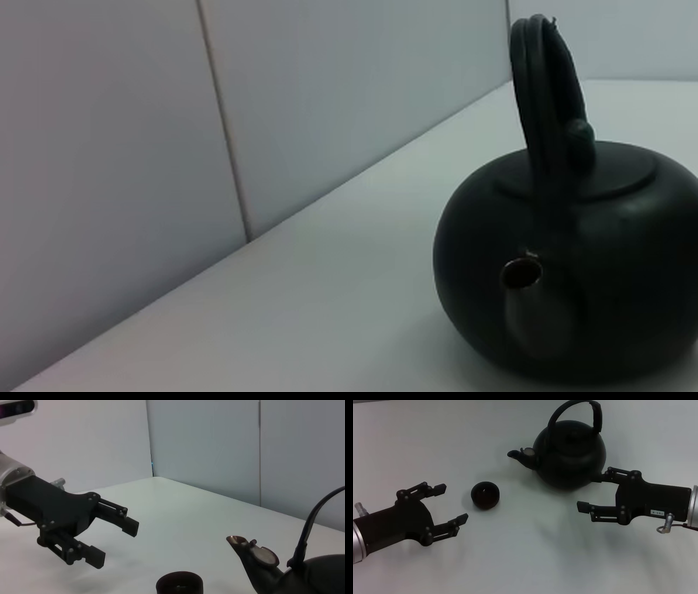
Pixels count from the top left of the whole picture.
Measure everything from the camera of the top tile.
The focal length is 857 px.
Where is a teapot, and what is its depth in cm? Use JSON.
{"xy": [593, 261], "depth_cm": 33.9}
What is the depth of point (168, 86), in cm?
49.9
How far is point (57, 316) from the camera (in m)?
0.458
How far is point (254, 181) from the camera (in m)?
0.571
